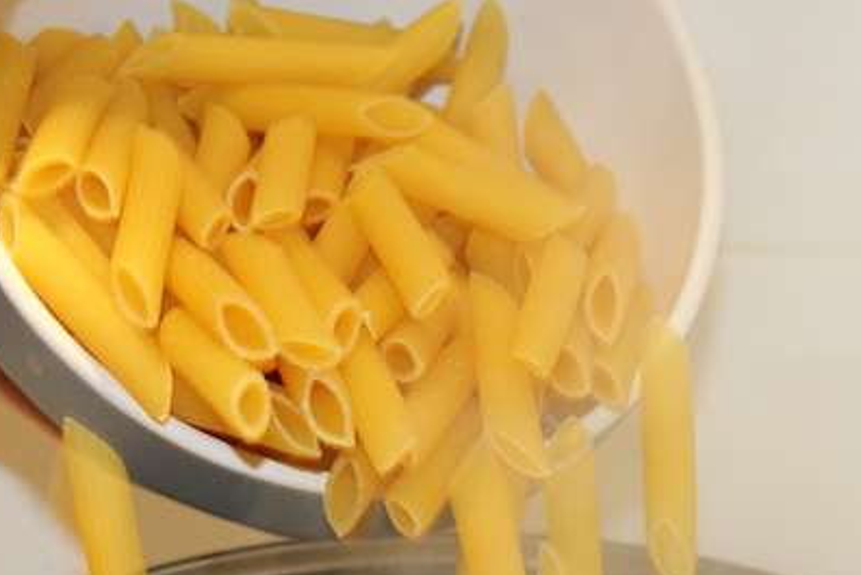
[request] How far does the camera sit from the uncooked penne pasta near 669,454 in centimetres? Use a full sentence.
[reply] Along the camera's viewing axis, the uncooked penne pasta near 669,454 is 34.5 cm out.
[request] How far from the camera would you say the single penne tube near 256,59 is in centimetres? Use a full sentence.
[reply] In camera coordinates, the single penne tube near 256,59 has a depth of 35.4 cm.
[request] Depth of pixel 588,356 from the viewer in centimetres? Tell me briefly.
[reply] The camera is separated from pixel 588,356 by 34.6 cm.
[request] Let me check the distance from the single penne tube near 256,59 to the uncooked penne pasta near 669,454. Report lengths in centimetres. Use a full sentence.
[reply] As the crow flies, the single penne tube near 256,59 to the uncooked penne pasta near 669,454 is 10.8 cm.
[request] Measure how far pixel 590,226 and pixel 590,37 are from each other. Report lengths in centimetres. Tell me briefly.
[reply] The Euclidean distance from pixel 590,226 to pixel 590,37 measures 3.8 cm.
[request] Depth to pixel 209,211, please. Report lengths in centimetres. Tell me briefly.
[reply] Looking through the camera, pixel 209,211 is about 34.1 cm away.
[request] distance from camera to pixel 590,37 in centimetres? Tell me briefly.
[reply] Pixel 590,37 is at a depth of 36.2 cm.
